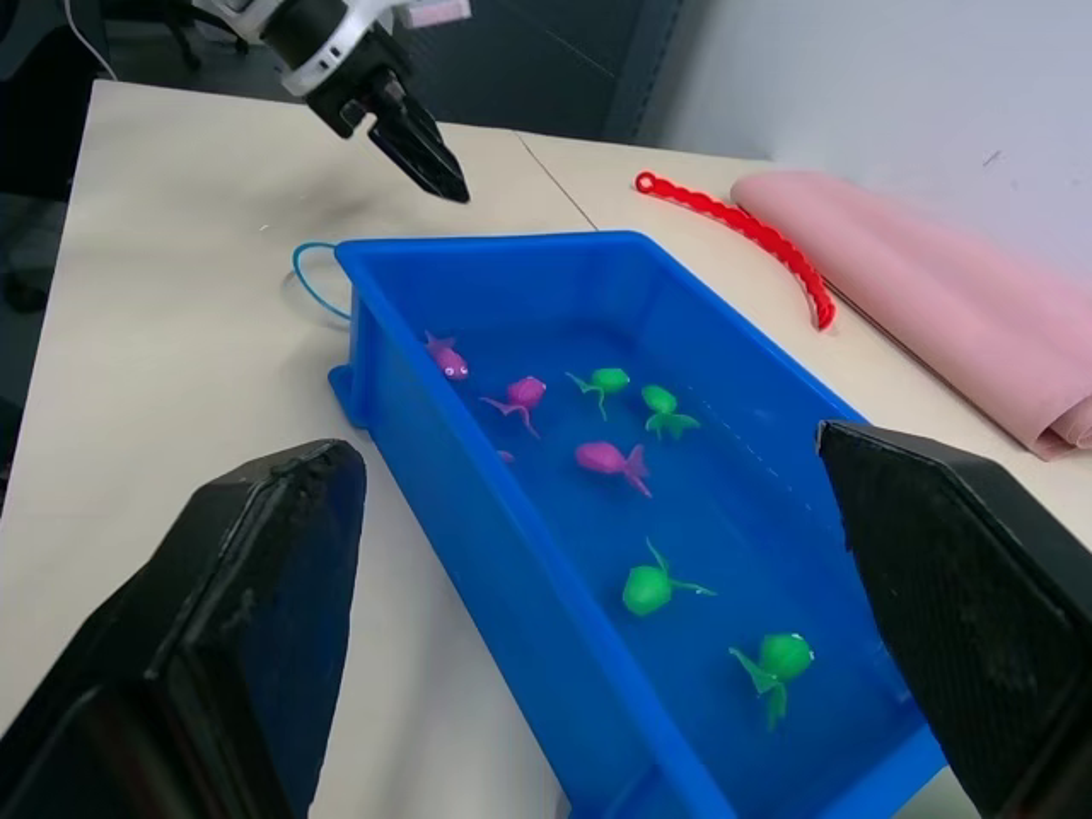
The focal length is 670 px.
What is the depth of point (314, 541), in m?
0.075
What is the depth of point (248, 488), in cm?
7.1
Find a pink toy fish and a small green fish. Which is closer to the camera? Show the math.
Pink toy fish: pixel (601, 456), depth ≈ 32.0 cm
Small green fish: pixel (661, 401), depth ≈ 35.6 cm
Comparison: 32.0 < 35.6
Closer: pink toy fish
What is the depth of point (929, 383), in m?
0.531
